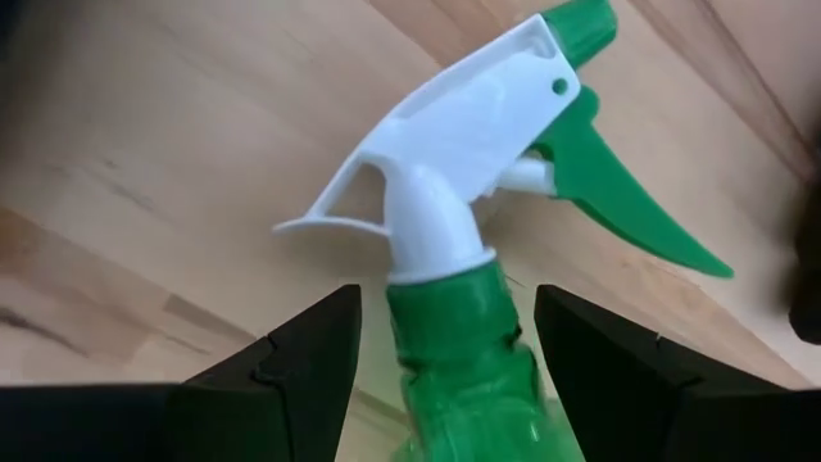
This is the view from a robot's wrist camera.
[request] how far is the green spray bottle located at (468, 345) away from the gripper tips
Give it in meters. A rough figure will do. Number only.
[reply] 0.02
